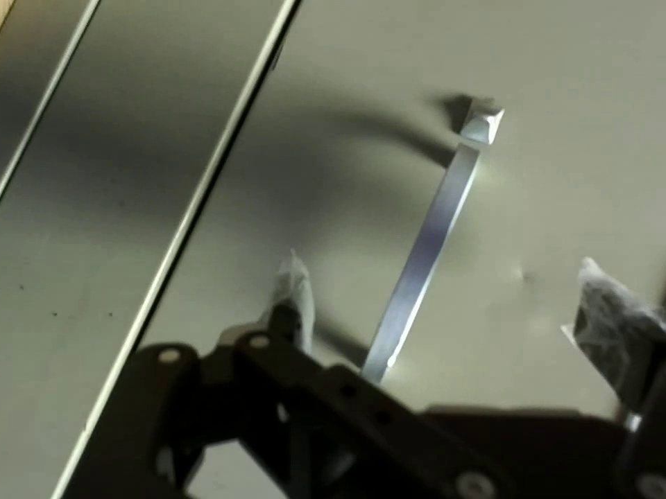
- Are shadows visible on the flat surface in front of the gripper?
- Yes, they are.
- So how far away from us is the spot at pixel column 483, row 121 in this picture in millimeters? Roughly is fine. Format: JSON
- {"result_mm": 181}
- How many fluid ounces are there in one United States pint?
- There are 16 fluid ounces in one United States pint.
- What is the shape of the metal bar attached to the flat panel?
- The bar is long and narrow with a slight curve.
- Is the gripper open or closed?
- It is open.
